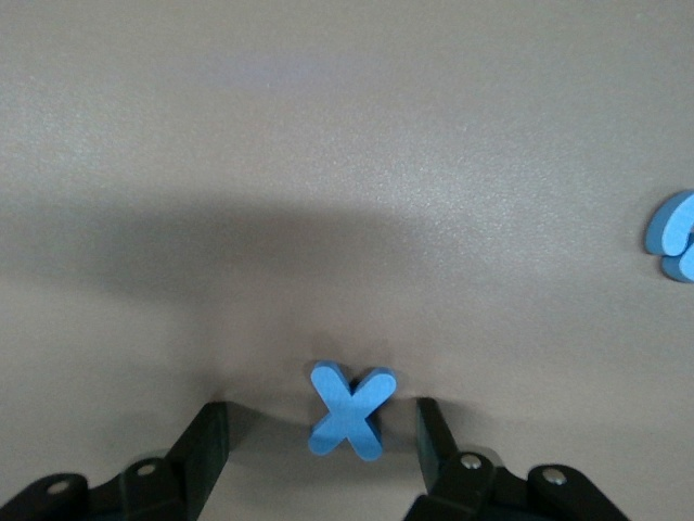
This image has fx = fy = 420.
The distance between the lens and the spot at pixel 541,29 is 13.7 cm.
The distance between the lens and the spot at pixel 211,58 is 13.7 cm.
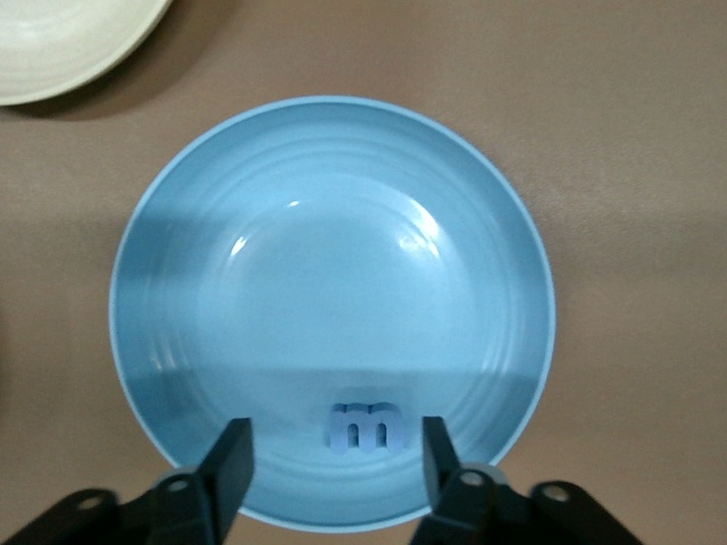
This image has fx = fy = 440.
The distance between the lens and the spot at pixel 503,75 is 20.8 cm.
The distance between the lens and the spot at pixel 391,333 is 21.8 cm.
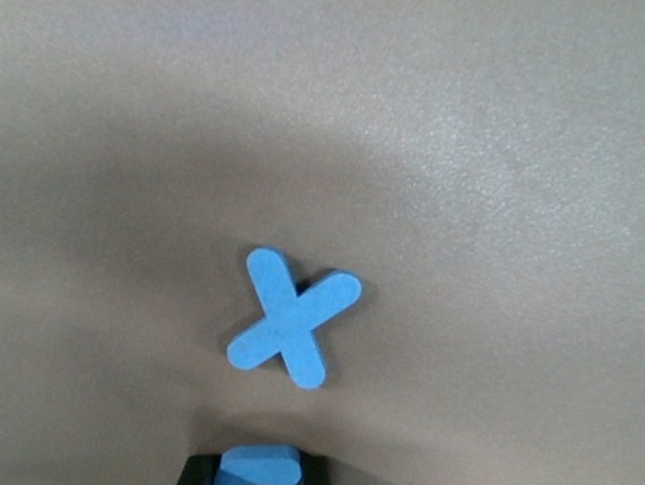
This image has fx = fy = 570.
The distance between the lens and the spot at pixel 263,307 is 13.8 cm.
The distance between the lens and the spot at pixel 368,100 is 13.9 cm.
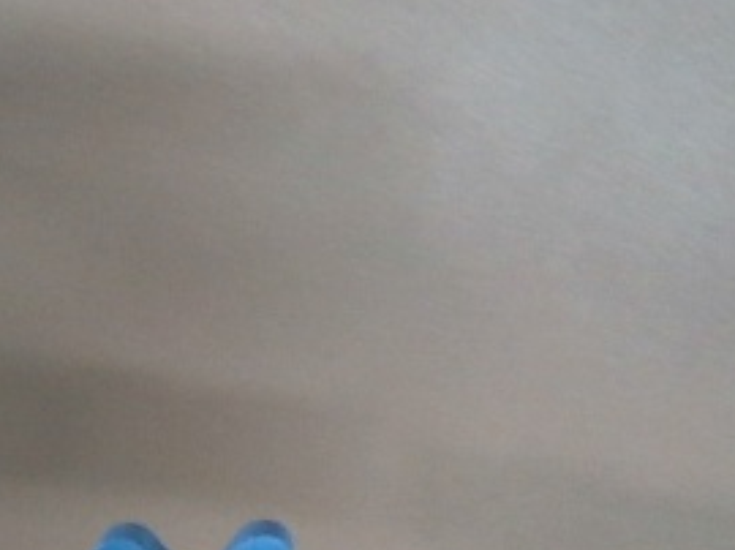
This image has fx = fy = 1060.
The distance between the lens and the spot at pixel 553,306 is 25.1 cm.
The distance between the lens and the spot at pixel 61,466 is 24.8 cm.
